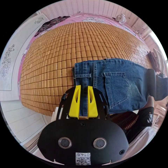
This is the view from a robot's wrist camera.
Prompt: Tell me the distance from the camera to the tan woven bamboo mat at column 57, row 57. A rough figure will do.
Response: 23 centimetres

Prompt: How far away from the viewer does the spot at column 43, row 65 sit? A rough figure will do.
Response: 23 centimetres

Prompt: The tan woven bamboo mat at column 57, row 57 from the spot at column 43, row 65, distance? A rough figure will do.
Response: 11 centimetres

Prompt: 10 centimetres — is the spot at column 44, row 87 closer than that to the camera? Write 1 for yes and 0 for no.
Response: 0

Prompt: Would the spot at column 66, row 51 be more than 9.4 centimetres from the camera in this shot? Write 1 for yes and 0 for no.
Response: 1

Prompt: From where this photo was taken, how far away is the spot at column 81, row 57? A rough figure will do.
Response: 22 centimetres

